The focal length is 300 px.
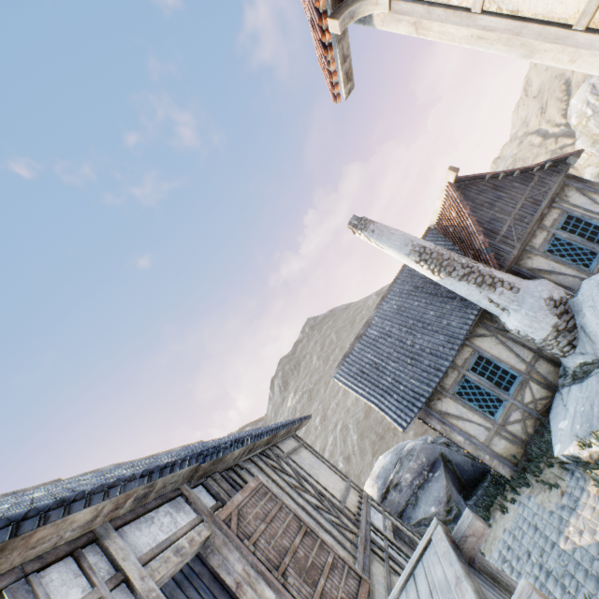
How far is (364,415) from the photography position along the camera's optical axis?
156 feet

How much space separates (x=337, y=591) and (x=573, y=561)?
4791mm

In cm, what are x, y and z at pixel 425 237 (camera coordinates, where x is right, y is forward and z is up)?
(541, 1288, 268)

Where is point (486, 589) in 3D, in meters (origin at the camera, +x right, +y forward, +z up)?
(1.69, 2.70, -2.61)

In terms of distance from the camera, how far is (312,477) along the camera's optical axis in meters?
7.68

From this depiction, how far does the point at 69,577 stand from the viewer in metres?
2.50

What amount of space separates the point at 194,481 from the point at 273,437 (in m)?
3.34

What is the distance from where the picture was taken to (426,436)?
11.6 meters

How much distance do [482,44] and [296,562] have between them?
261 inches

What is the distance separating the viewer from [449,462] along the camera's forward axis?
10297 mm

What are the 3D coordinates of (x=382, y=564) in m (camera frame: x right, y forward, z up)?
(1.65, 5.95, -5.27)

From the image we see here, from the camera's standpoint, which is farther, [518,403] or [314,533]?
[518,403]

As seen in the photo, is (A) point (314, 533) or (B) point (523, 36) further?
(A) point (314, 533)

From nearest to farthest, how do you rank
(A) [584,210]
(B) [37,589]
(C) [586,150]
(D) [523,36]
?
(B) [37,589]
(D) [523,36]
(A) [584,210]
(C) [586,150]

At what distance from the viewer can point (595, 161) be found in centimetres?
3011

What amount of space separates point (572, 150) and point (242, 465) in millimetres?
48491

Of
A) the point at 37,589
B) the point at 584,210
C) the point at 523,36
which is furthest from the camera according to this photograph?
the point at 584,210

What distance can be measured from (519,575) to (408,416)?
3768 millimetres

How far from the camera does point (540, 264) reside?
9.11 meters

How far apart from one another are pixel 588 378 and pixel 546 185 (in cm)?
609

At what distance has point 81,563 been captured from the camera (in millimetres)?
2619

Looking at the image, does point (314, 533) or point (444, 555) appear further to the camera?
point (314, 533)

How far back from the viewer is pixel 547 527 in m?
6.40
